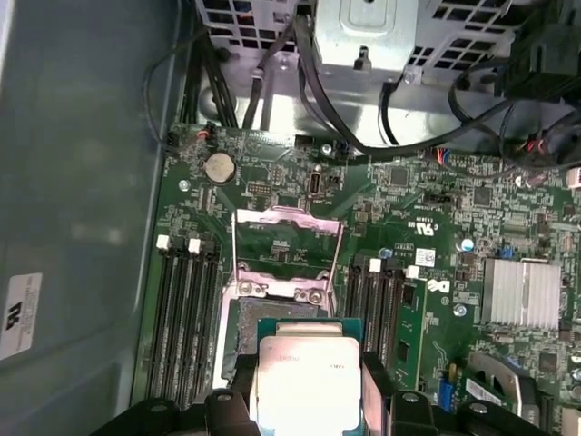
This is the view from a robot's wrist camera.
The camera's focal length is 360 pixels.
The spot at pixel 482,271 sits 24.2 cm from the camera.
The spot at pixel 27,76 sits 12.2 cm from the camera.
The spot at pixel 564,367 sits 23.7 cm from the camera.
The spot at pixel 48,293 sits 14.9 cm from the camera.
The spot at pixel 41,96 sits 13.2 cm from the camera.
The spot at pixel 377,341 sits 23.4 cm from the camera.
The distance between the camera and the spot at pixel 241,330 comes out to 23.7 cm.
